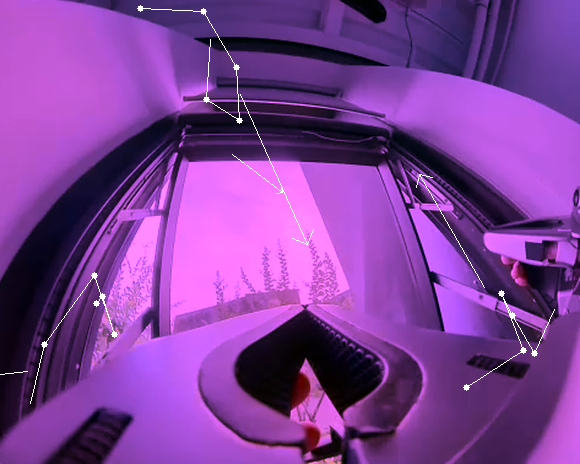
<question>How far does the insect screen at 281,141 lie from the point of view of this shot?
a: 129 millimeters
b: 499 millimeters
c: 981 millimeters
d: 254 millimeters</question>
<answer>b</answer>
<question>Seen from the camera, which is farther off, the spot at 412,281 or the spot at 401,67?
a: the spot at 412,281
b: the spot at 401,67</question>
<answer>b</answer>
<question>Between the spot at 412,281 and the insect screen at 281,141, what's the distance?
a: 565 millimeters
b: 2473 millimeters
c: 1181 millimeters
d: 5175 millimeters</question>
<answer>a</answer>
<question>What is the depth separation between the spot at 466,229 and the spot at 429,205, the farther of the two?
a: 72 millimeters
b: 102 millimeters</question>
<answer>b</answer>
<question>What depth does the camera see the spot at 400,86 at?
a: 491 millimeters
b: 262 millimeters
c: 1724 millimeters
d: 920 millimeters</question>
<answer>a</answer>
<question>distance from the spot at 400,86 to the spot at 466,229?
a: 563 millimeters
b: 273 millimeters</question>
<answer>a</answer>
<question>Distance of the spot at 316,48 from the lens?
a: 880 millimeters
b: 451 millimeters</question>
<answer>a</answer>
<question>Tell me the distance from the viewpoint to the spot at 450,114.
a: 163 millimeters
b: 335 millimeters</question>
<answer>b</answer>
